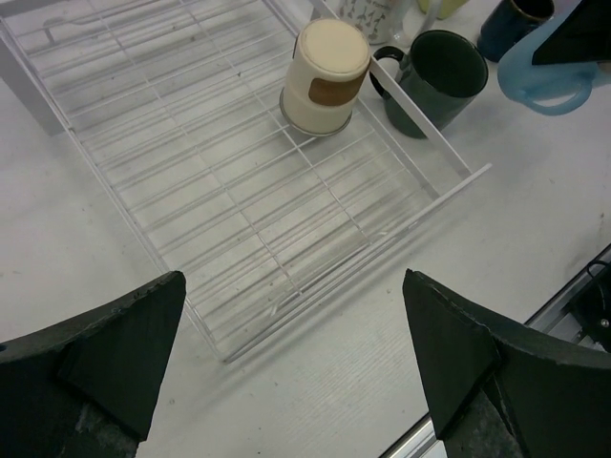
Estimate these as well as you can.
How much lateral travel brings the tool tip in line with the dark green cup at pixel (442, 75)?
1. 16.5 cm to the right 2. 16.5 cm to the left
1. 16.5 cm to the right
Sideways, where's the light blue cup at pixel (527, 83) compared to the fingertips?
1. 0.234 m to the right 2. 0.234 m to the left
1. 0.234 m to the right
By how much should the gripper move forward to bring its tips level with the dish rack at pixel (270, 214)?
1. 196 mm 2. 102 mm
1. 196 mm
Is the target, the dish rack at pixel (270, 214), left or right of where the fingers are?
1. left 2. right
1. left
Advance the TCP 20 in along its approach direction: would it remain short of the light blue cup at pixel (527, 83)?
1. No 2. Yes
1. No
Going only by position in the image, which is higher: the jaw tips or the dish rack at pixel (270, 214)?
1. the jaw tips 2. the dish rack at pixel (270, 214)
2. the dish rack at pixel (270, 214)
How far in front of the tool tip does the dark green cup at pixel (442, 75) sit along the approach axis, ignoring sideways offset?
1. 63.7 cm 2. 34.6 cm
2. 34.6 cm
